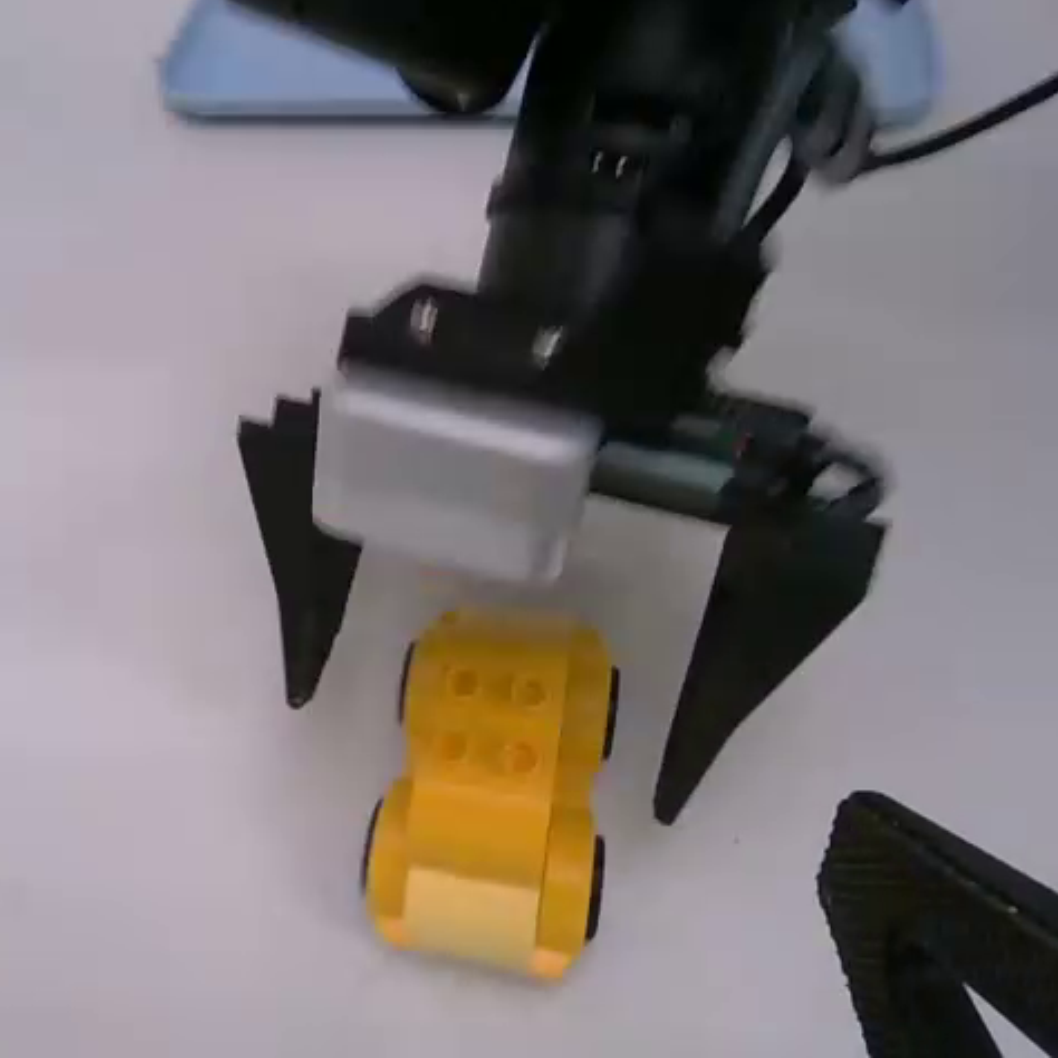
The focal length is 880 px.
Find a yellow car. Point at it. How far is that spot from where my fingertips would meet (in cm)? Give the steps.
Where the fingertips would meet: pixel (407, 847), depth ~ 9.5 cm
Yellow car: pixel (485, 851), depth ~ 20.4 cm
Ahead = object depth - fingertip depth = 20.4 - 9.5 = 10.9 cm
Right of the fingertips ~ 1.9 cm
Down from the fingertips ~ 4.1 cm
Straight-line distance = sqrt(ahead**2 + right**2 + down**2) = sqrt(10.9**2 + 1.9**2 + 4.1**2) = 11.8 cm
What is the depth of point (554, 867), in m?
0.205
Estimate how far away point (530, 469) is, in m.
0.144
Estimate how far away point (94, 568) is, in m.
0.307
